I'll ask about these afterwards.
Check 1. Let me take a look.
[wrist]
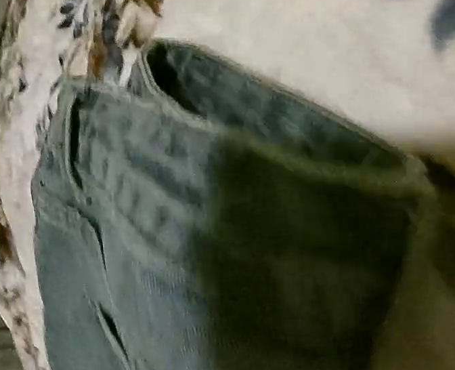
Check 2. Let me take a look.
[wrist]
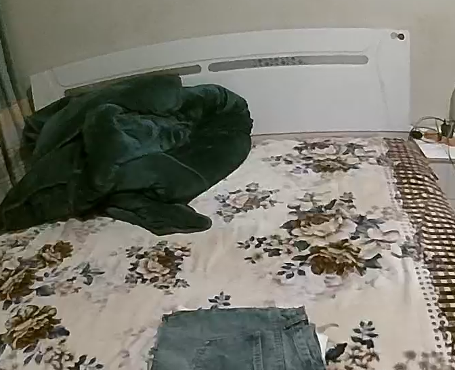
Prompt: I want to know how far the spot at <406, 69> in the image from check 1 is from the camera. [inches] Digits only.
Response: 3.8

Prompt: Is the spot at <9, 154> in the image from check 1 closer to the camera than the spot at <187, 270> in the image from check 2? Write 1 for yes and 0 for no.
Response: 1

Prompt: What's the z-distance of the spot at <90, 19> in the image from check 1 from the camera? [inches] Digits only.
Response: 10.3

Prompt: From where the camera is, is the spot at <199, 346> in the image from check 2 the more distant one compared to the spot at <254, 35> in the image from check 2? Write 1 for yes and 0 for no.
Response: 0

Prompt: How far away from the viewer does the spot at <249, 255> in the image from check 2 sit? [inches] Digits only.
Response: 43.4

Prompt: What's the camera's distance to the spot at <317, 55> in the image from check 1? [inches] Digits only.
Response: 4.7

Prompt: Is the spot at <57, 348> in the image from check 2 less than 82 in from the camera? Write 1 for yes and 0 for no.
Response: 1

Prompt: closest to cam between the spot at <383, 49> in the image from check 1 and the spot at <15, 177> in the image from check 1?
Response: spot at <383, 49> in the image from check 1

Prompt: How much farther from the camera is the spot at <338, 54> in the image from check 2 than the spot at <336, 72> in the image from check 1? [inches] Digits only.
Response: 66.4

